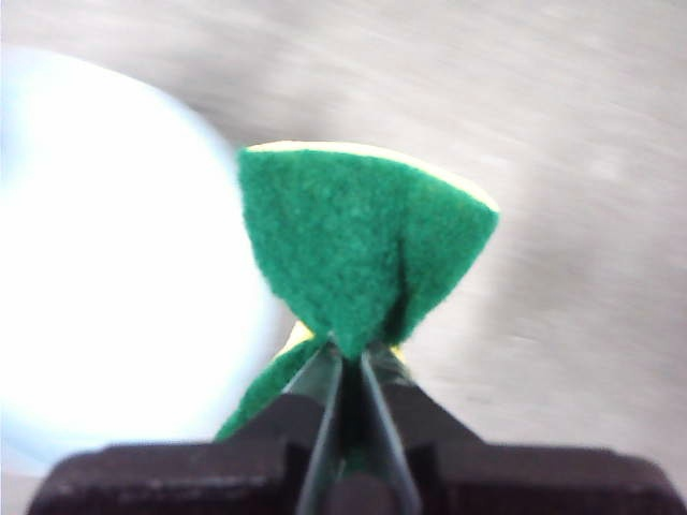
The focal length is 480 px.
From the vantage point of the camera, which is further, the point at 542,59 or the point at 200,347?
the point at 542,59

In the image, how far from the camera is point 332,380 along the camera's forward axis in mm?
102

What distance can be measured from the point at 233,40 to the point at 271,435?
1.342ft

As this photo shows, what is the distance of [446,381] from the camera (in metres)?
0.30

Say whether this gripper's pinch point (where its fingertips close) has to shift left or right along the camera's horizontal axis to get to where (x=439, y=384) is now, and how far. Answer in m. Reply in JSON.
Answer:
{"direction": "right", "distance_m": 0.055}

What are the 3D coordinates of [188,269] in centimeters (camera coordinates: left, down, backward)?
(10.8, 0.9, -32.1)

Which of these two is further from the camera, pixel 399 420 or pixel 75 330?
pixel 75 330

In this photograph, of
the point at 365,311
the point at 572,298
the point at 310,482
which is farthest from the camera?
the point at 572,298

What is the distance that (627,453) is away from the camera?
27.7 cm

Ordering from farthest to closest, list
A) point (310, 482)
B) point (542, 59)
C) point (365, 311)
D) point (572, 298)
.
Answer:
point (542, 59) → point (572, 298) → point (365, 311) → point (310, 482)

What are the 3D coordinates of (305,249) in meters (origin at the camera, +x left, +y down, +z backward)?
(0.013, -0.002, -0.134)

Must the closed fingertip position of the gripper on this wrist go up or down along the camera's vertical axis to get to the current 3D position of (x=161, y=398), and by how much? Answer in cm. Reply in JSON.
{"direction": "down", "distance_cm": 6.5}

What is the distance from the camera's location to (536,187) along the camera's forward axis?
1.107ft

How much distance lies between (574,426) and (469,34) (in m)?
0.30

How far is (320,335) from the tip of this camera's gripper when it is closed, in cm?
1.2

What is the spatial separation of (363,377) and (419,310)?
33mm

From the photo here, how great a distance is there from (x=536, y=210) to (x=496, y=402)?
0.13 m

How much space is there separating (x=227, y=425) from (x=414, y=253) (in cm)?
7.0

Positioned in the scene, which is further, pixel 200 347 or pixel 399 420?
pixel 200 347

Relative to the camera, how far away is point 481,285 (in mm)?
320

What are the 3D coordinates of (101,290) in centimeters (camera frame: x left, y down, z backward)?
(16.4, 2.2, -31.8)

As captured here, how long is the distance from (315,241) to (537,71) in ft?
1.01

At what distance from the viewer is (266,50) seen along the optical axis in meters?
0.41

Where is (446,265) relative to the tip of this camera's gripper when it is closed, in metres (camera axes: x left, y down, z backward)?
(-0.027, -0.023, -0.004)

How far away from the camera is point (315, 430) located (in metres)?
0.08

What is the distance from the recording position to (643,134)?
13.30 inches

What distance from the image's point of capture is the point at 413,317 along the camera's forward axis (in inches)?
5.27
